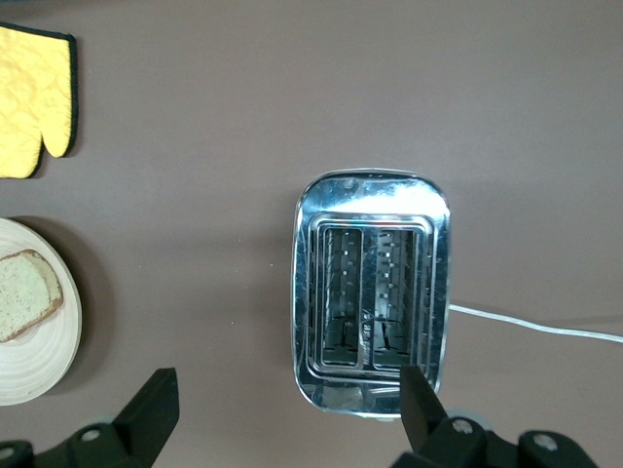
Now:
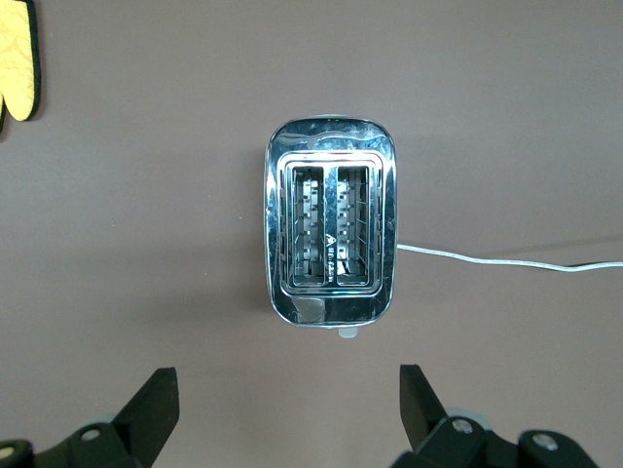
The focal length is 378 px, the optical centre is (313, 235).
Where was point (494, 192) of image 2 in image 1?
[569, 249]
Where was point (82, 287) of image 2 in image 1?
[107, 328]
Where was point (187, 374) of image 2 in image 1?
[208, 429]
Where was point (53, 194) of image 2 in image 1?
[83, 232]
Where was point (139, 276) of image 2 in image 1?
[164, 321]
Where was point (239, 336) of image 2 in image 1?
[265, 394]
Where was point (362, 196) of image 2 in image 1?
[408, 258]
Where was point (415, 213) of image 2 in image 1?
[470, 269]
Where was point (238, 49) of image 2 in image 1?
[275, 83]
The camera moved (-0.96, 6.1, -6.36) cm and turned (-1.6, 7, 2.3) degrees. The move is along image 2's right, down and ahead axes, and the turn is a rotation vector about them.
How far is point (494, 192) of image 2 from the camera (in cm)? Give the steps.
Same point in image 1: (569, 249)
Lens distortion: small
With the camera's turn undone = (569, 249) rotated by (1.6, -7, -2.3) degrees = (507, 229)
Disparity in y = 229 - 192 = 37 px
Pixels from centre = 229 - 235 = -6 px
Depth = (focal length · move down - pixels from centre · move ahead) / disparity = (378 · 6.1 - (-6) · (-6.36)) / 37 = (2305.8 - 38.16) / 37 = 2267.64 / 37 = 61.3 cm
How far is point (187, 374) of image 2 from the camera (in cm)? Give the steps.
Same point in image 1: (208, 429)
Lens distortion: small
With the camera's turn undone = (208, 429) rotated by (1.6, -7, -2.3) degrees = (166, 429)
Disparity in y = 429 - 374 = 55 px
Pixels from centre = 429 - 235 = 194 px
Depth = (focal length · move down - pixels from centre · move ahead) / disparity = (378 · 6.1 - 194 · (-6.36)) / 55 = (2305.8 - (-1233.84)) / 55 = 3539.64 / 55 = 64.4 cm
